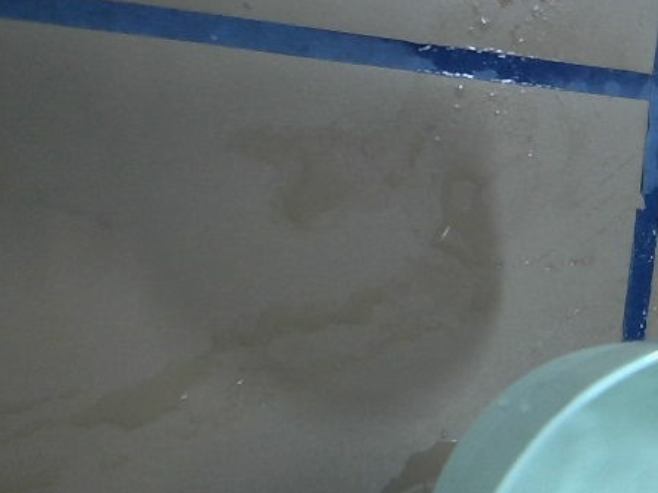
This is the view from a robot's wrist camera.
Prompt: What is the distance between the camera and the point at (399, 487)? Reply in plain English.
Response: Its depth is about 0.253 metres.

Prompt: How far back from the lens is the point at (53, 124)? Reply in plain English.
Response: Roughly 0.220 metres.

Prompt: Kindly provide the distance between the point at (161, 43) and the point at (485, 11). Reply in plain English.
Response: 0.111 metres or so.

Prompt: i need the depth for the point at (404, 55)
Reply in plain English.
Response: I'd say 0.233 metres.

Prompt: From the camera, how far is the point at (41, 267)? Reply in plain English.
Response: It's 0.225 metres away.

